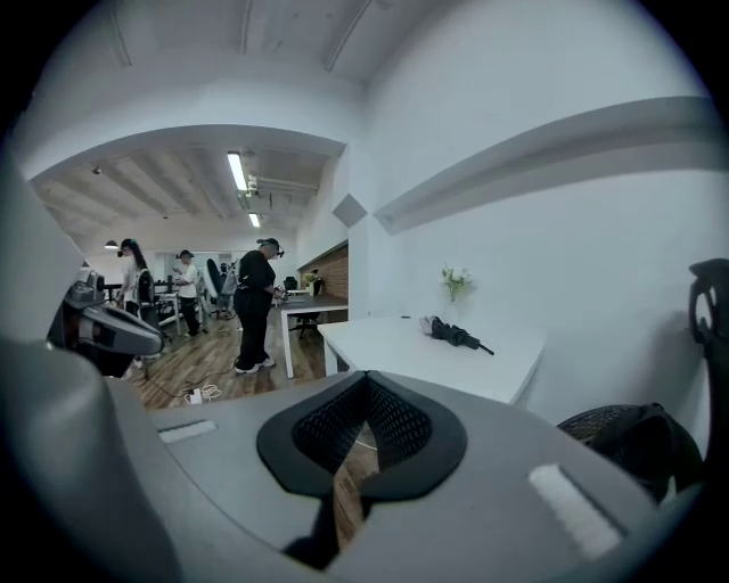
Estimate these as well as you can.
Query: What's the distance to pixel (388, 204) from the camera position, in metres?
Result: 1.05 m.
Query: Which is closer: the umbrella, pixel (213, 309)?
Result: The umbrella.
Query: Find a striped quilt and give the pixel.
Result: No striped quilt visible.
